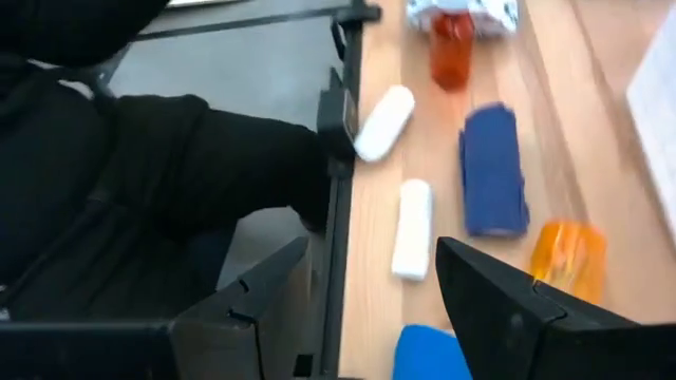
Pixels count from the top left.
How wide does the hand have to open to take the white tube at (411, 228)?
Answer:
2.7 cm wide.
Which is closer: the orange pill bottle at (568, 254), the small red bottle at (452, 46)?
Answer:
the orange pill bottle
